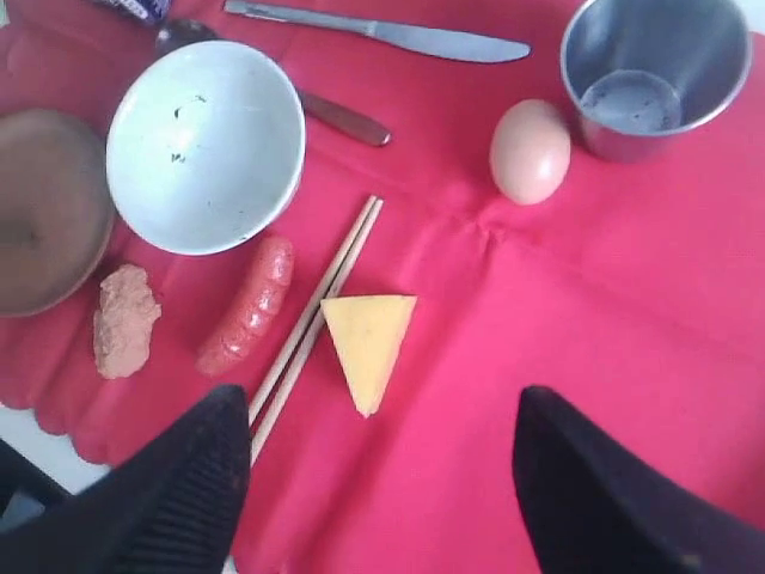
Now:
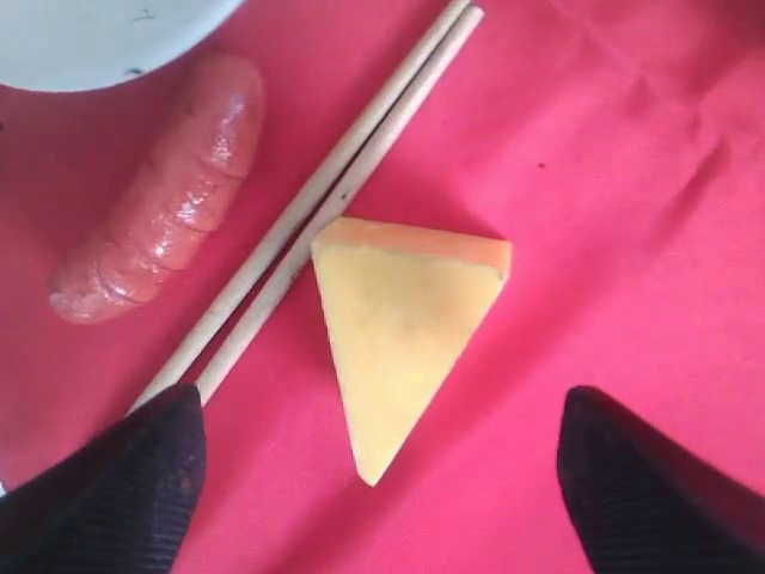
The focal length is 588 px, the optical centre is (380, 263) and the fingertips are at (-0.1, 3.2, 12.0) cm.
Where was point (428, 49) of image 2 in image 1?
[362, 219]
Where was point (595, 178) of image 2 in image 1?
[446, 260]
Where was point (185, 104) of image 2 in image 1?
[258, 256]
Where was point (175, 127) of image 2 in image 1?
[254, 266]
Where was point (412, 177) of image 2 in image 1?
[367, 275]
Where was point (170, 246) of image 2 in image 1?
[256, 323]
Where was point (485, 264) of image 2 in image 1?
[399, 294]
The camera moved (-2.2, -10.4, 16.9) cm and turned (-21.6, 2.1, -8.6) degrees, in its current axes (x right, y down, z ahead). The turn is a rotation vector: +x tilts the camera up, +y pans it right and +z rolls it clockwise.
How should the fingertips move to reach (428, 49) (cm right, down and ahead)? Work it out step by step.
In image 1: (362, 219)
Lens distortion: small
Without the rotation = (362, 219) rotated by (21.6, -2.1, 8.6) degrees = (363, -26)
Shift in y = -26 - 49 = -75 px
Pixels from centre = -26 - 263 = -289 px
Depth = (focal length * move down - pixels from centre * move ahead) / shift = (588 * (-10.4) - (-289) * 16.9) / (-75) = (-6115.2 - (-4884.1)) / (-75) = -1231.1 / (-75) = 16.4 cm
Right of the camera = (x - centre x) * depth / focal length = (428 - 380) * 16.4 / 588 = 1.3 cm
Down from the camera = (y - centre y) * depth / focal length = (49 - 263) * 16.4 / 588 = -6.0 cm
From the fingertips = (right, down, depth) - fingertips = (1.3, -6.0, 16.4) - (-0.1, 3.2, 12.0) = (1.4, -9.2, 4.4) cm
Would the fingertips close on that exact spot? no
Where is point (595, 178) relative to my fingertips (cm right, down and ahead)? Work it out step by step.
In image 1: (446, 260)
Lens distortion: small
Without the rotation = (446, 260) rotated by (21.6, -2.1, 8.6) degrees = (445, 37)
Shift in x = 445 - 595 = -150 px
Pixels from centre = 445 - 380 = 65 px
Depth = (focal length * move right - pixels from centre * move ahead) / shift = (588 * (-2.2) - 65 * 16.9) / (-150) = (-1293.6 - 1098.5) / (-150) = -2392.1 / (-150) = 15.9 cm
Right of the camera = (x - centre x) * depth / focal length = (595 - 380) * 15.9 / 588 = 5.8 cm
Down from the camera = (y - centre y) * depth / focal length = (178 - 263) * 15.9 / 588 = -2.3 cm
From the fingertips = (right, down, depth) - fingertips = (5.8, -2.3, 15.9) - (-0.1, 3.2, 12.0) = (5.9, -5.5, 3.9) cm
Would the fingertips close on that exact spot? no
